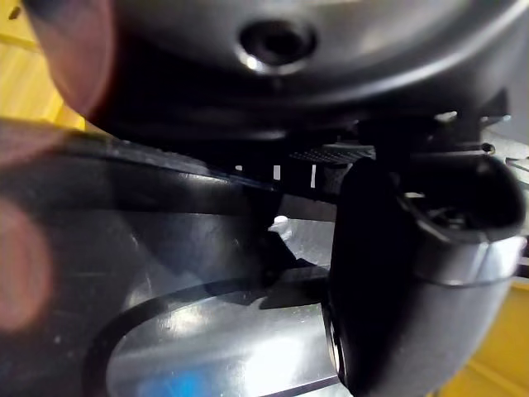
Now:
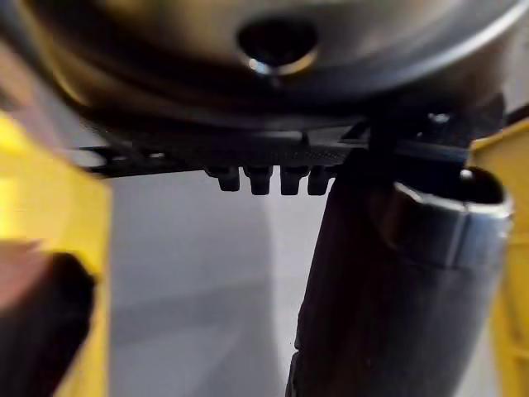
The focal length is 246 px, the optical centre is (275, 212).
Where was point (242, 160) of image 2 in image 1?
on the gripper
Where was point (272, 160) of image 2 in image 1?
on the gripper
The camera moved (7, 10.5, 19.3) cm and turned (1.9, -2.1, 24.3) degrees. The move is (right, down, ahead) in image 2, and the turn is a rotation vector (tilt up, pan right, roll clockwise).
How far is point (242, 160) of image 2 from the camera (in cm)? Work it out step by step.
In image 1: it moves with the camera, so can't triangulate
Depth by eye ≈ 6.2 cm
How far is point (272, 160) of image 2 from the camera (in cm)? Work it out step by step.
In image 1: it moves with the camera, so can't triangulate
Depth by eye ≈ 6.1 cm
